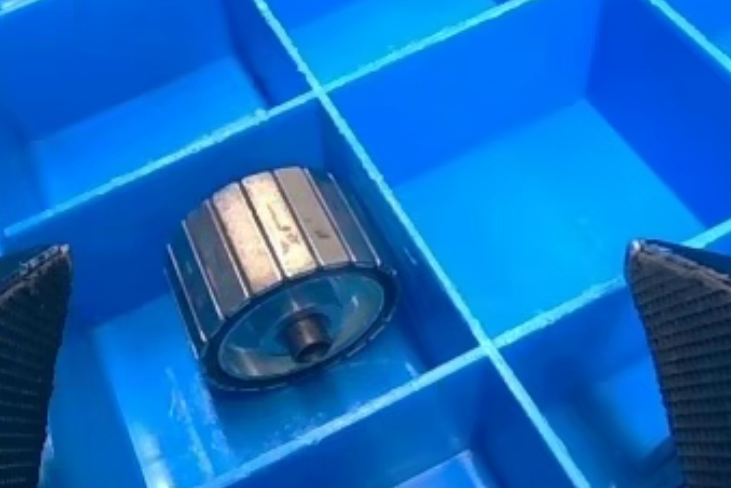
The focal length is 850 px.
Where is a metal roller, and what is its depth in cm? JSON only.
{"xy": [285, 283], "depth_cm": 12.4}
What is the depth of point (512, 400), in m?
0.109
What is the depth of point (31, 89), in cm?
17.7
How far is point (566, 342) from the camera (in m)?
0.118
